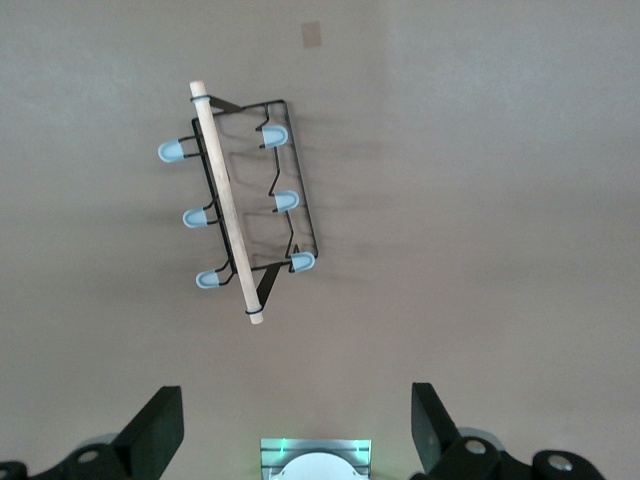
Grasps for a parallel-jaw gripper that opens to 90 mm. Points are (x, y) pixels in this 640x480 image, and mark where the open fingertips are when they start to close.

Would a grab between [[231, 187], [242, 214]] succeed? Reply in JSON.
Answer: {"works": false, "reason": "misses"}

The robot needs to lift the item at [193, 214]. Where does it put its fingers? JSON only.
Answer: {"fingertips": [[201, 194], [211, 230]]}

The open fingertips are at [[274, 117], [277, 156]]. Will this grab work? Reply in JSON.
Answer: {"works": true}

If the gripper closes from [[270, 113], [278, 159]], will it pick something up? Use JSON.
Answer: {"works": true}

